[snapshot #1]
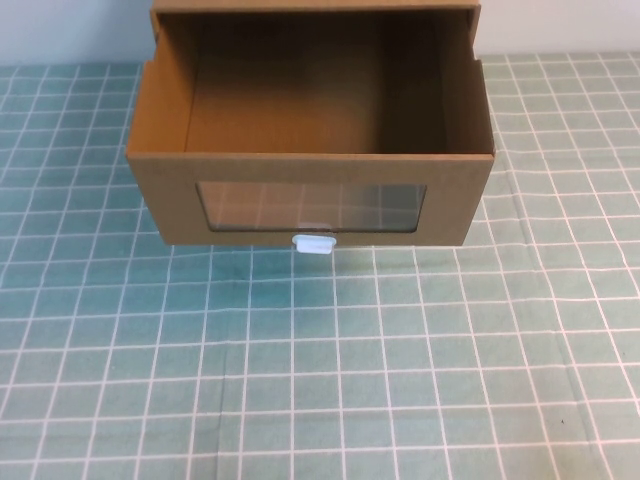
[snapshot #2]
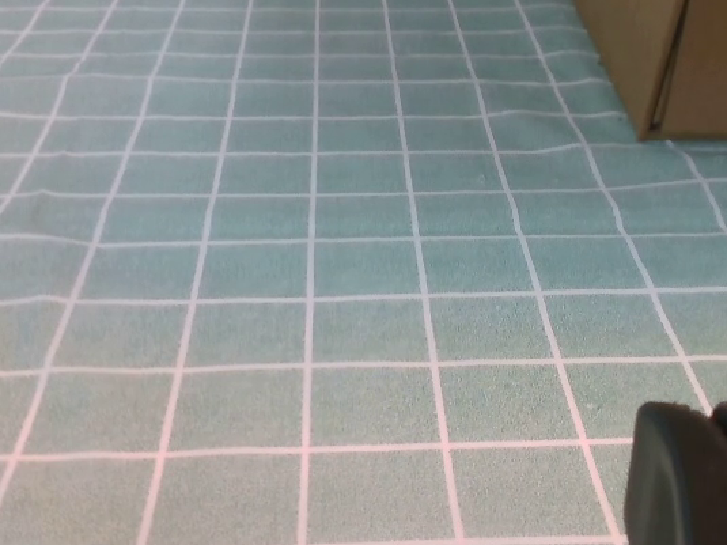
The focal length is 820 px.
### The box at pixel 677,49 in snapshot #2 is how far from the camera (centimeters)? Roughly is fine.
~34 centimeters

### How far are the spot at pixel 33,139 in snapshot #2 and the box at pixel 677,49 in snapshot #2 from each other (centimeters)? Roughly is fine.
~29 centimeters

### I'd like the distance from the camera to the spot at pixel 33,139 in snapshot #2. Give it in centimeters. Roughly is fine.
~39 centimeters

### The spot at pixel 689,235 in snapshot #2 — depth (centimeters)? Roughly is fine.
~32 centimeters

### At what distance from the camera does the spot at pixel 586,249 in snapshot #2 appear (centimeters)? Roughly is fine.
~31 centimeters

